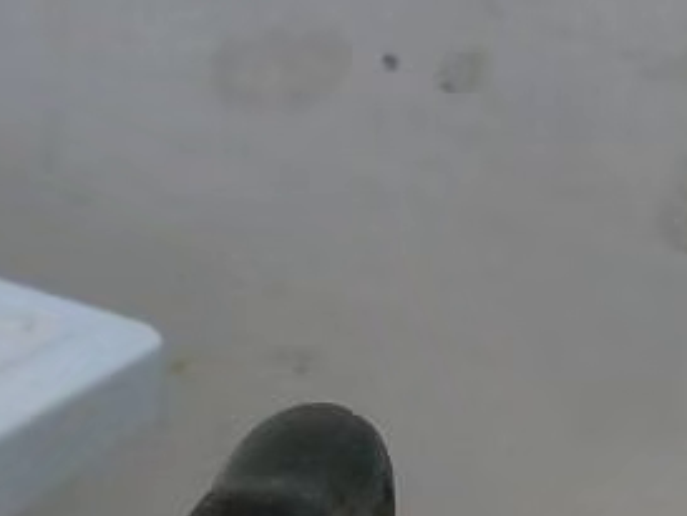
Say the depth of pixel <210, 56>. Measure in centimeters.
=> Somewhere near 60.8 cm.
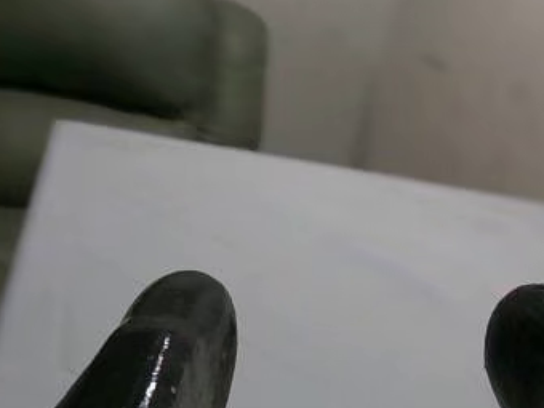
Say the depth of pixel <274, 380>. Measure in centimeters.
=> Somewhere near 31.6 cm.
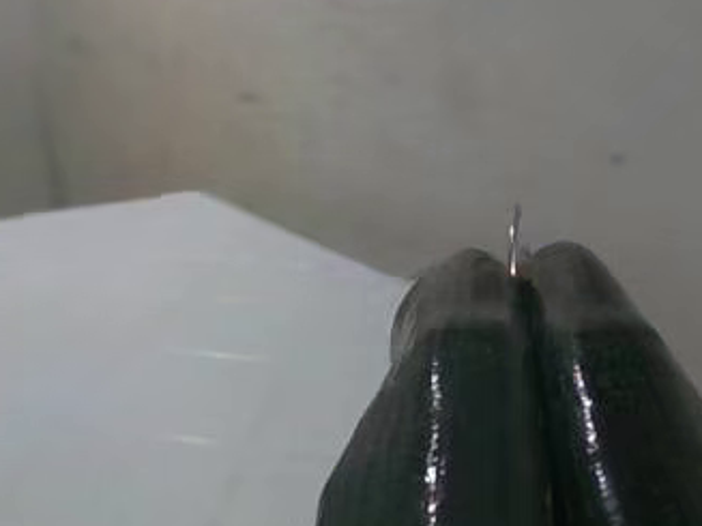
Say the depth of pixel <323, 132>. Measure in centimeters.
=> Somewhere near 98.8 cm.
